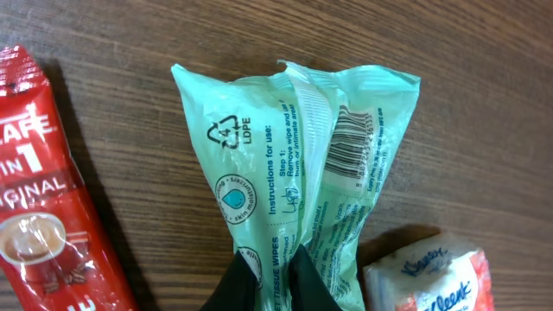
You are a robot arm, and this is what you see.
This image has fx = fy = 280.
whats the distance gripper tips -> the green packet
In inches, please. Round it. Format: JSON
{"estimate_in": 2}

